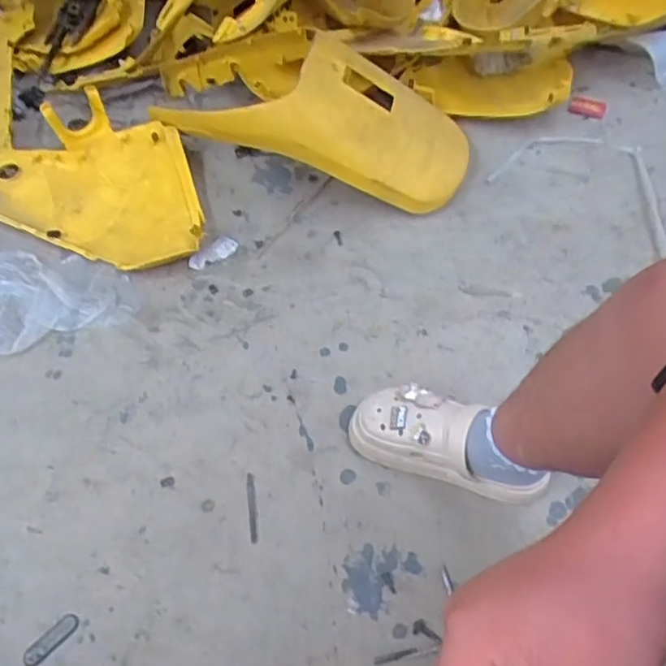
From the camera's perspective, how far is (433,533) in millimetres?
815

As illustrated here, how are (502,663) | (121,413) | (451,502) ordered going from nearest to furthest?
1. (502,663)
2. (451,502)
3. (121,413)

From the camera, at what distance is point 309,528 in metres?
0.821

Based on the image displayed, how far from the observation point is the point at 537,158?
1.223 m

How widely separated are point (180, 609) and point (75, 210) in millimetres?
736

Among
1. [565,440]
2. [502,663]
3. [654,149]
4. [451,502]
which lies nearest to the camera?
[502,663]

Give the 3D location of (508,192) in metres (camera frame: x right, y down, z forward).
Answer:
(0.329, -0.264, 1.182)

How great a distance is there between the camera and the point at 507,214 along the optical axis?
112.8 cm

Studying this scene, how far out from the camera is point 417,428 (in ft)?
2.668

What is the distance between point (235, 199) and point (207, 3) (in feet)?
2.025

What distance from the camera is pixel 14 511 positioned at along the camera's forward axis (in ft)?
2.798

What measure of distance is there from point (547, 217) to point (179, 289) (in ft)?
2.161

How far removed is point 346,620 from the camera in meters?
0.760

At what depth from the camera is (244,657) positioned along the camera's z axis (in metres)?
0.746

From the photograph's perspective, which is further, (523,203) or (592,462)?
(523,203)

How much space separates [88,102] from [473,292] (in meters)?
0.854

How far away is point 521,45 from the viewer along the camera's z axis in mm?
1202

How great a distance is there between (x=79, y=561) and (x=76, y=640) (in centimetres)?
9.5

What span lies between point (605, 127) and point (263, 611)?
1131 millimetres

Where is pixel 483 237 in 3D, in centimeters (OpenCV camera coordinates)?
(26.4, -16.7, 110.0)

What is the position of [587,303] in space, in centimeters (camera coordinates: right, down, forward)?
(41.5, -4.8, 102.3)

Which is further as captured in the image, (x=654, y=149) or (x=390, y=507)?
(x=654, y=149)
